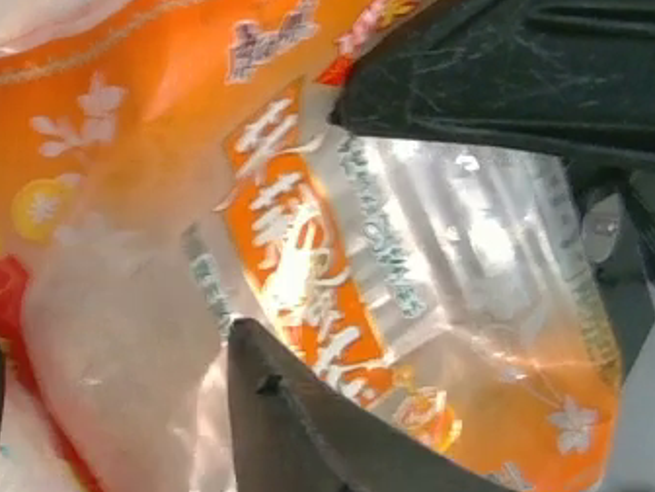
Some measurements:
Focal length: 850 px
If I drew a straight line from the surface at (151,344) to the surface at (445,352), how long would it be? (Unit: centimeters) approximately 6.7cm
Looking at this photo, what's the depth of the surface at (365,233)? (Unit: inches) approximately 6.6in
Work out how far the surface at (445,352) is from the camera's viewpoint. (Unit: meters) approximately 0.184m
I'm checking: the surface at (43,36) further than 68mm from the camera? yes
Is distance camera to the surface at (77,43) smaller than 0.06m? no
